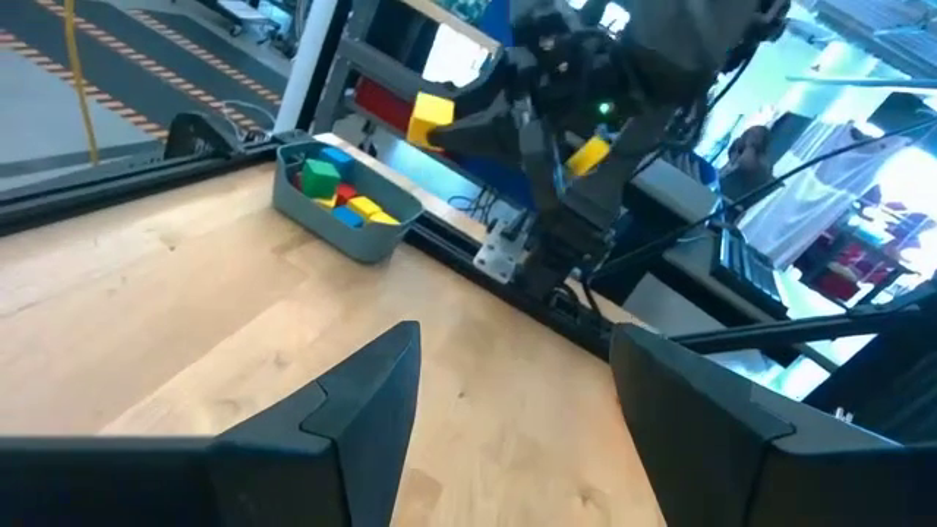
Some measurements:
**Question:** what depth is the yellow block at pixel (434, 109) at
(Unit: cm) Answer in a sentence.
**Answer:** The camera sees the yellow block at pixel (434, 109) at a depth of 38.0 cm.

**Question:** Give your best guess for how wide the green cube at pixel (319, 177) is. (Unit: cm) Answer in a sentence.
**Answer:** Measured across, the green cube at pixel (319, 177) comes to 4.0 cm.

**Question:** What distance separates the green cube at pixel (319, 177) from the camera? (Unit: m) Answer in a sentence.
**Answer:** The green cube at pixel (319, 177) has a depth from the camera of 0.488 m.

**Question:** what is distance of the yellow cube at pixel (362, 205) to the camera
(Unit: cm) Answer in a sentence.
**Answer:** From where the picture was taken, the yellow cube at pixel (362, 205) is about 52.3 cm away.

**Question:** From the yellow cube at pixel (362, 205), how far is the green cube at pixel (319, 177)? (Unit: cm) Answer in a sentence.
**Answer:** The straight-line distance between the yellow cube at pixel (362, 205) and the green cube at pixel (319, 177) is 5.6 cm.

